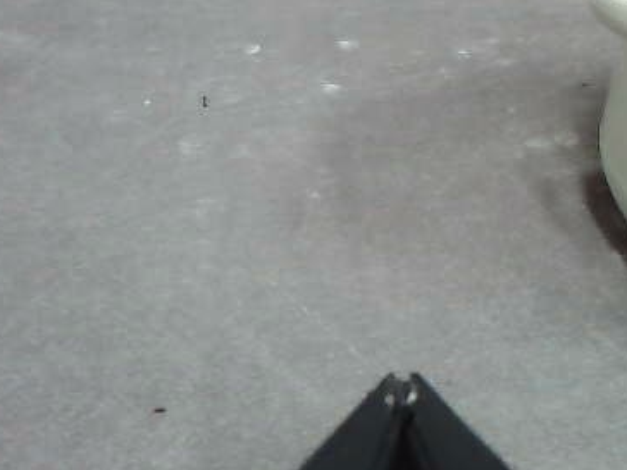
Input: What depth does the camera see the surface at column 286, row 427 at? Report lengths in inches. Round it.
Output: That's 11 in.
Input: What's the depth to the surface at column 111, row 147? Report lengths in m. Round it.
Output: Depth: 0.44 m.
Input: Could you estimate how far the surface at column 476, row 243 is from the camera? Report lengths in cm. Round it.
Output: The surface at column 476, row 243 sits about 35 cm away.
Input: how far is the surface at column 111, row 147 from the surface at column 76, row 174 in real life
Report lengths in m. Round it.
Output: I'd say 0.03 m.
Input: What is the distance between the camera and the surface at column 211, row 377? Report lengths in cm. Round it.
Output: I'd estimate 29 cm.
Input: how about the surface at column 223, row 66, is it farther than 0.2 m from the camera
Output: Yes.
